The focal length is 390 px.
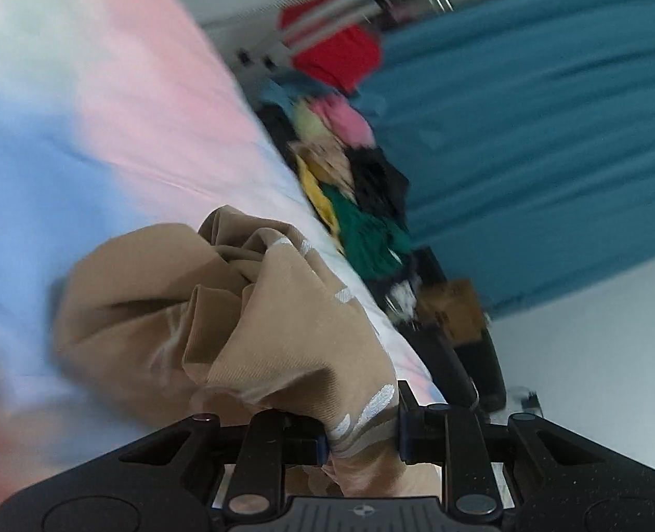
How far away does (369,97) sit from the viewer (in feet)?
4.719

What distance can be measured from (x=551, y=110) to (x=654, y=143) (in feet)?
2.099

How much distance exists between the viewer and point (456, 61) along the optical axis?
4.365ft

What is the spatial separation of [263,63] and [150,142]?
3.139 ft

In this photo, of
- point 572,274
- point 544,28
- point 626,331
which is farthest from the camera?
point 572,274

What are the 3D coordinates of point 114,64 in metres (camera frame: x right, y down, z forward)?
(-0.224, -0.212, 0.319)

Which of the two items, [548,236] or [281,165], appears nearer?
[281,165]

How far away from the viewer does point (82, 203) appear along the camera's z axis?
25.4cm

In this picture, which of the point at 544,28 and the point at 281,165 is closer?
the point at 281,165

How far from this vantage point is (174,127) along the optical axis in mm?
395

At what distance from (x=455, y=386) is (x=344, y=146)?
97.7cm

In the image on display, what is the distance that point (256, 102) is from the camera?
129.9cm

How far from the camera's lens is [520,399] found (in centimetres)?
159.4

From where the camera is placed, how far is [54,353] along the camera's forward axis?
0.191 m

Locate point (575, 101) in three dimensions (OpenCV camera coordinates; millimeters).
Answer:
(1066, -760, 1343)

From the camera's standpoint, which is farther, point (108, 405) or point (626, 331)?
point (626, 331)

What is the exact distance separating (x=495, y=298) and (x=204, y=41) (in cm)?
195.8

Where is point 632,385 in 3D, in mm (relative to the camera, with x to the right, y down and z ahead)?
(1367, 514, 1284)

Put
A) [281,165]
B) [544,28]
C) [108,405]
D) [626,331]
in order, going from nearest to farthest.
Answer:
[108,405], [281,165], [544,28], [626,331]

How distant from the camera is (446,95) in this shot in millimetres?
1434

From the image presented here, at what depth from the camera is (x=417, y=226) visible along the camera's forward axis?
5.946 ft

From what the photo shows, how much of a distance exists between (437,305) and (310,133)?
0.977 m

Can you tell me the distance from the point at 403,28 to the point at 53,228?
1.438m
